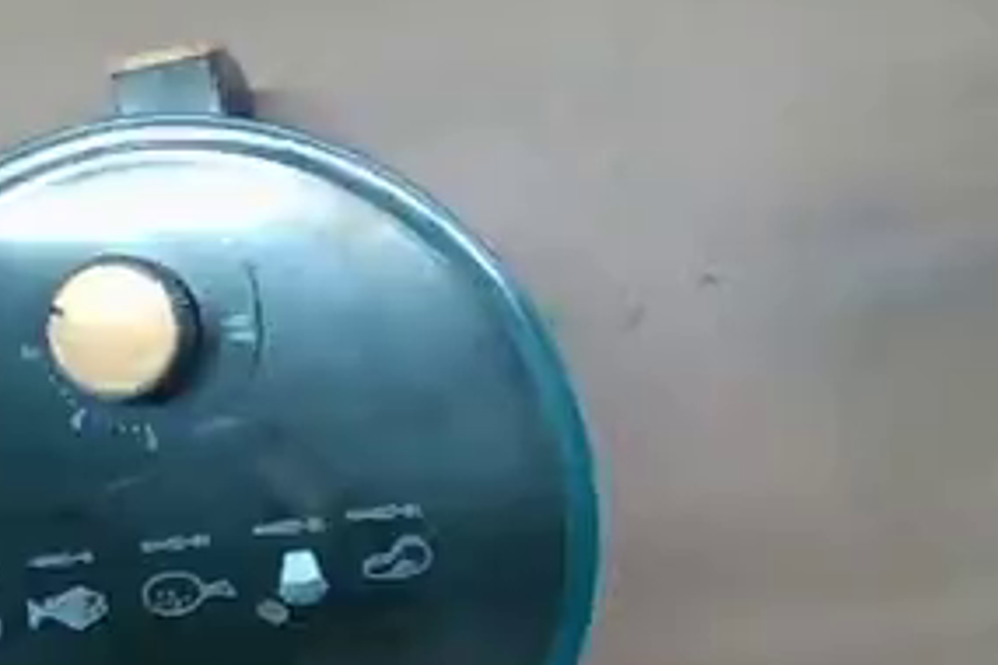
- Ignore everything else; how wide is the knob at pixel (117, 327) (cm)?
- 3.3 cm, roughly.
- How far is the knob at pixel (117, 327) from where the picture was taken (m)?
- The depth is 0.319 m.
